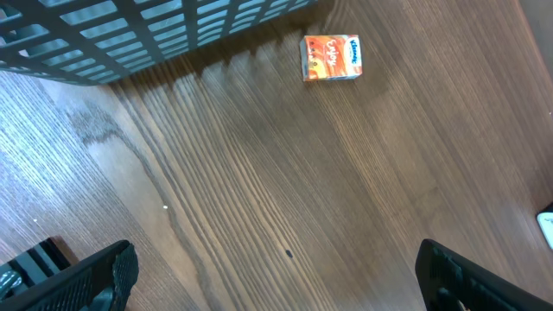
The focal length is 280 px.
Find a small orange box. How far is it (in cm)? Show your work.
Position in the image: (331, 52)
Opposite edges: (301, 58), (361, 56)
Size in pixels = √((361 - 301)² + (58 - 56)²) = 60 px
Real size ≈ 7.7 cm
Distance = focal length × real size / size in pixels = 280 × 7.7 / 60 = 35.9 cm
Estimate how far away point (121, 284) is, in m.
0.088
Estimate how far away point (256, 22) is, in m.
0.301
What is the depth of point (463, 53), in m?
0.423
